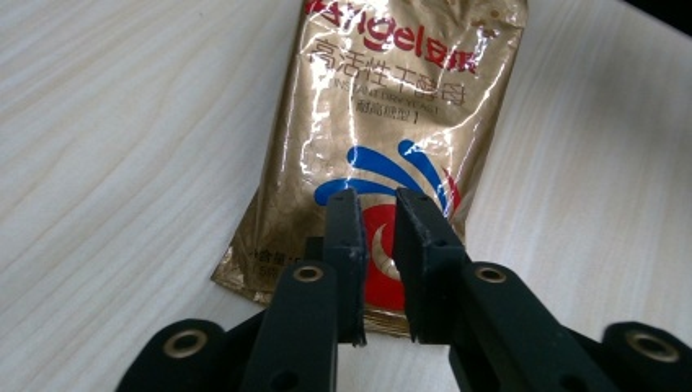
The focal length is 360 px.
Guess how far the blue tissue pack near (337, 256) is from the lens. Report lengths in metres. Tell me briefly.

There isn't a blue tissue pack in this view.

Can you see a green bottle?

No

